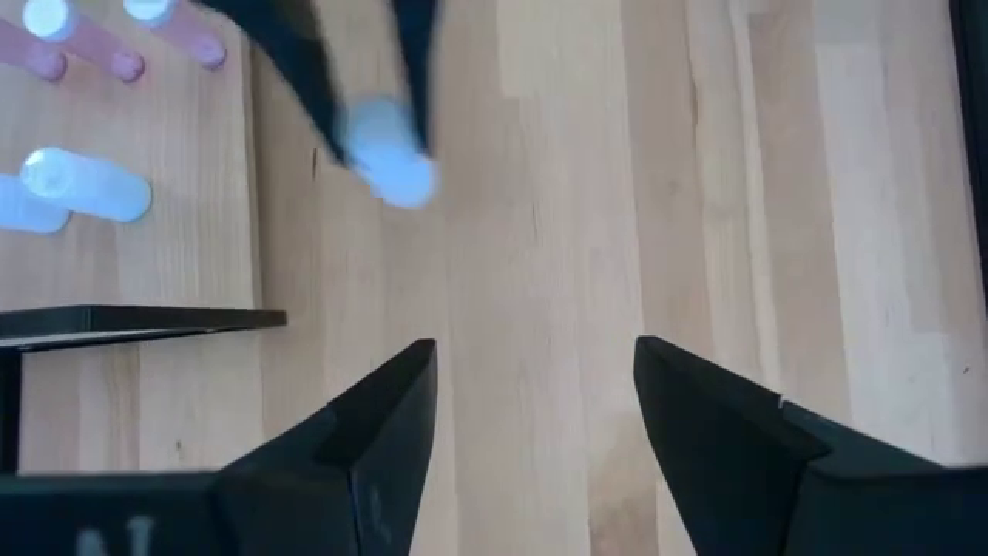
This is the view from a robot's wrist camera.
Say the depth of the small white-capped medicine bottle at (28, 215).
[1] 12.3 inches [2] 18.4 inches

[1] 12.3 inches

Right or left: which way to slide the gripper toward the small white-capped medicine bottle at (28, 215)?
[1] right [2] left

[2] left

